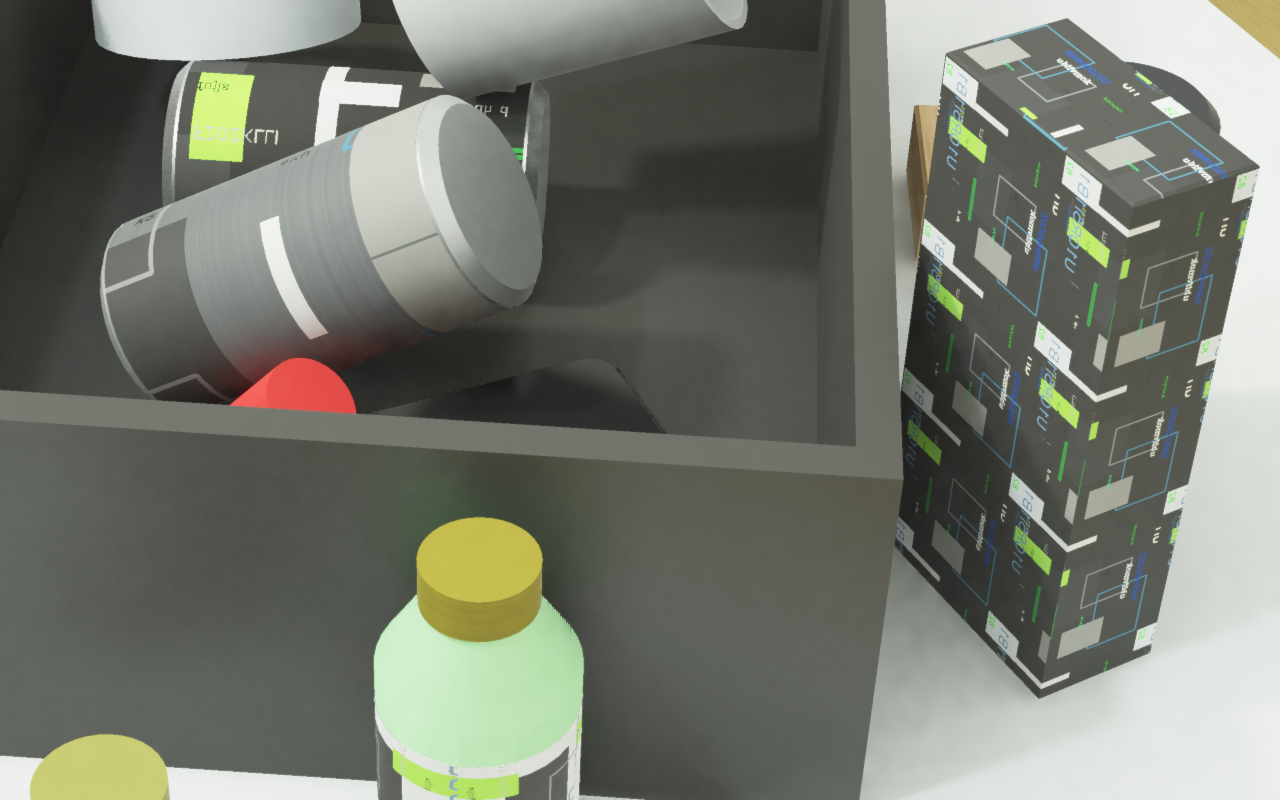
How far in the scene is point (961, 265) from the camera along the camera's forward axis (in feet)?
2.403

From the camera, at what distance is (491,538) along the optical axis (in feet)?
2.114

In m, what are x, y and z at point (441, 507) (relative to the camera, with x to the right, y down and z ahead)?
(-0.049, 0.027, 0.666)

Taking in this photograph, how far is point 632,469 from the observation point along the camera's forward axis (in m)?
0.655

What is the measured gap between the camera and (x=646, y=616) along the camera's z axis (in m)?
0.685

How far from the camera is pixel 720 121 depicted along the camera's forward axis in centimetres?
98.7

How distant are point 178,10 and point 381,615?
0.910 ft

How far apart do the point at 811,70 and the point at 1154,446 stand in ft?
1.101

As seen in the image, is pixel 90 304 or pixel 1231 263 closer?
pixel 1231 263

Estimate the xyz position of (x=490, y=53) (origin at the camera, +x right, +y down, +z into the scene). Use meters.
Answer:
(-0.047, -0.108, 0.833)

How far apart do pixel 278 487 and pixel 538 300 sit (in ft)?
0.805

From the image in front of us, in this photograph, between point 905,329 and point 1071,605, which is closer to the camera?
point 1071,605

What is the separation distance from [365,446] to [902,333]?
0.289m

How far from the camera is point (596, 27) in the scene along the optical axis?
32.30 inches

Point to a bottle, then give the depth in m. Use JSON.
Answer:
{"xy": [478, 676], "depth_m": 0.638}

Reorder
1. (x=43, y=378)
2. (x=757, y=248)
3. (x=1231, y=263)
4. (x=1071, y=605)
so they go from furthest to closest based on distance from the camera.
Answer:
(x=757, y=248), (x=43, y=378), (x=1071, y=605), (x=1231, y=263)

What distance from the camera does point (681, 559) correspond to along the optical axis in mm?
673

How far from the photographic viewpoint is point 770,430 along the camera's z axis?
2.785ft
